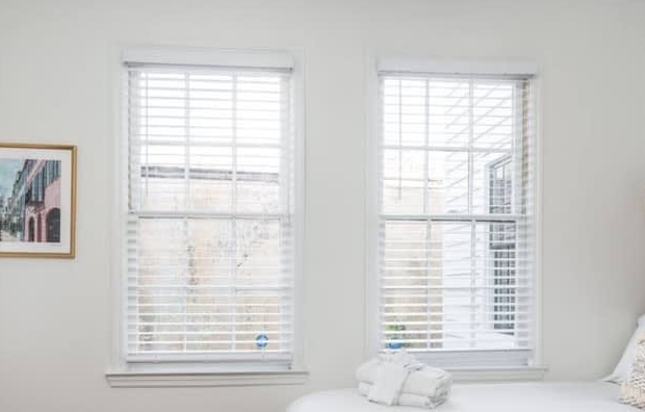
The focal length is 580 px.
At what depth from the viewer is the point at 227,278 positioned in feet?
9.96

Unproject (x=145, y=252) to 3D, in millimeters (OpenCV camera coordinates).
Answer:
(-929, 250, 3019)

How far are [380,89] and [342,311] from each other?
1207mm

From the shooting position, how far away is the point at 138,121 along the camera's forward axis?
122 inches

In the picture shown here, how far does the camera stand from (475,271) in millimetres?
3210

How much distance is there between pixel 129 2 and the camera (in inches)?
123

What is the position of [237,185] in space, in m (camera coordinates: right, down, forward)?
(-0.45, -0.09, 3.10)

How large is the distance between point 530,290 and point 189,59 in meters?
2.20

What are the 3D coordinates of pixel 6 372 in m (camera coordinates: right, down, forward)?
(-1.60, 0.85, 2.83)

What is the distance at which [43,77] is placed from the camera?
9.93 feet

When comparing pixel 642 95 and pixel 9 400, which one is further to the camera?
pixel 642 95

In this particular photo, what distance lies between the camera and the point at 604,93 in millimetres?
3355

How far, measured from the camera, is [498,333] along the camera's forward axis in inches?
125

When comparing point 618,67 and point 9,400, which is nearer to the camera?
point 9,400

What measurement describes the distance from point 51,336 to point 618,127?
10.6 feet

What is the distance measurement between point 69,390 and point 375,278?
1.68 metres

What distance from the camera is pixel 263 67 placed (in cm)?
315

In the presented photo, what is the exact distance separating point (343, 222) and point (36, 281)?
1.60 metres

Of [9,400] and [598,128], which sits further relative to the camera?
[598,128]

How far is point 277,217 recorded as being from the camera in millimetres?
3104

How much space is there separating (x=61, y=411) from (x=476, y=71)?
282 centimetres
